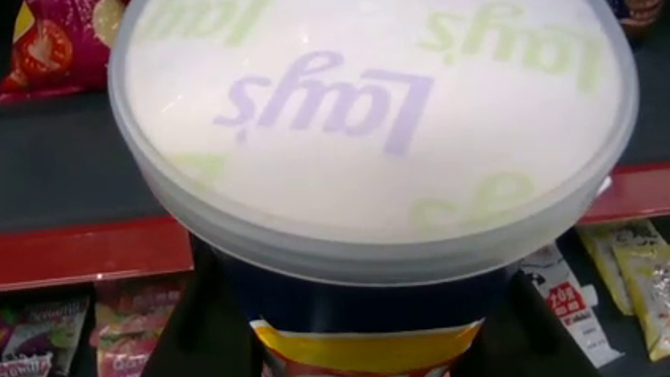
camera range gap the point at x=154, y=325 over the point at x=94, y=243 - 375 mm
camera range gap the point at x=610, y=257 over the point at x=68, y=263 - 493 mm
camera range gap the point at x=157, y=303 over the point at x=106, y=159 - 364 mm
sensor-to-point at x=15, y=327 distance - 735 mm
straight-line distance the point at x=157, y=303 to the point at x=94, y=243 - 456 mm
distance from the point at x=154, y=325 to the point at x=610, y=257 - 707 mm
